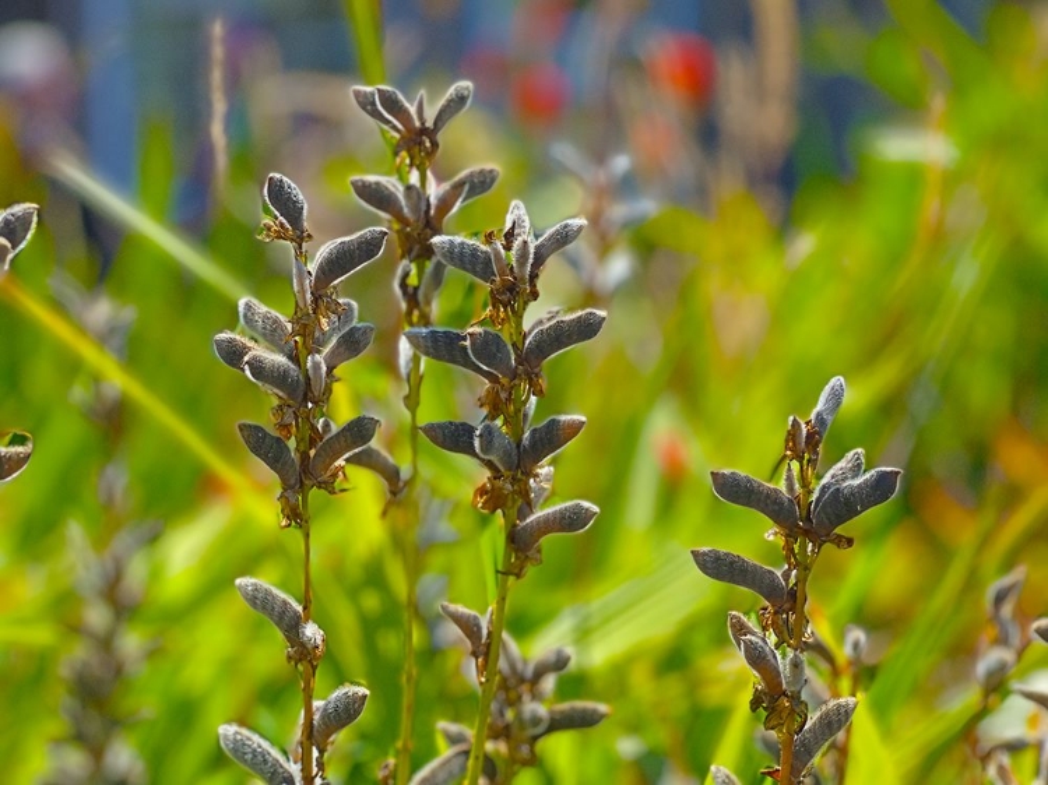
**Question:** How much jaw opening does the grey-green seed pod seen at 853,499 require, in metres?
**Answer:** 0.01 metres

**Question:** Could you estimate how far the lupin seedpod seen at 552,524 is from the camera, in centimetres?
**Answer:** 62 centimetres

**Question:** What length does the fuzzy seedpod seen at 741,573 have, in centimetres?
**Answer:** 3 centimetres

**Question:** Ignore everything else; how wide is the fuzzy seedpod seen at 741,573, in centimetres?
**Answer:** 1 centimetre

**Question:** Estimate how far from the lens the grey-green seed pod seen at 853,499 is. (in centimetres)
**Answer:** 59 centimetres

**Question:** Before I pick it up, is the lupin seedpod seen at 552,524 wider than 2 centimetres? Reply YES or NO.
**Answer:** NO

